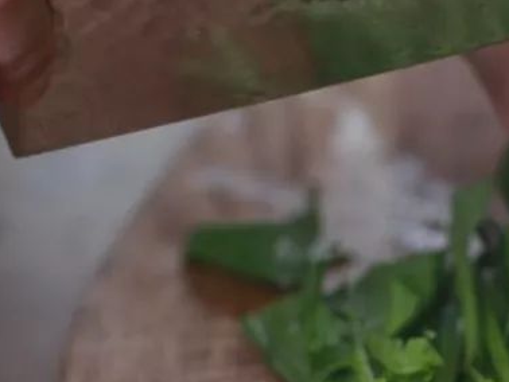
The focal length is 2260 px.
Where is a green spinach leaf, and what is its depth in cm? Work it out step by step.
Position in the image: (260, 249)
Edges: (185, 249), (321, 250)
Span in the image = √((321 - 185)² + (250 - 249)²) = 136 px
Physical span ≈ 3.9 cm
Depth = focal length × physical span / span in the image = 2260 × 3.9 / 136 = 64.8 cm
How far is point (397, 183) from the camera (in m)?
0.71
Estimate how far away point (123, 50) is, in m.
0.56
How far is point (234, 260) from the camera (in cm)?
66.2
